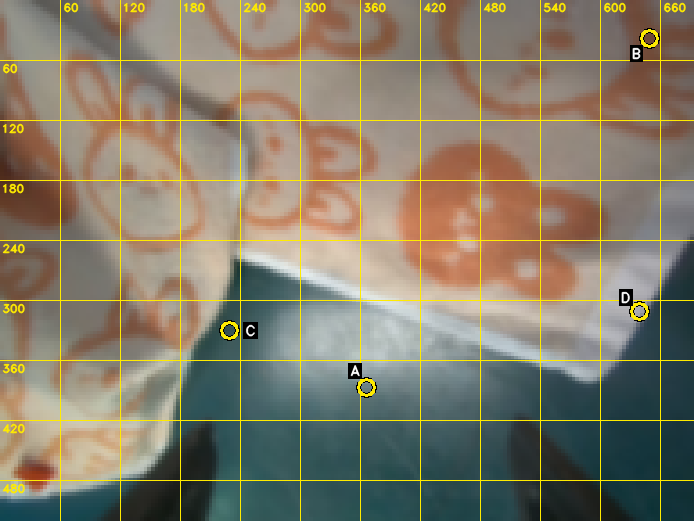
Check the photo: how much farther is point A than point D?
4.2cm

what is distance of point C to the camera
16.7cm

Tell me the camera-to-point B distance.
8.9cm

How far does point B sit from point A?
14.8cm

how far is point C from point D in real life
16.4cm

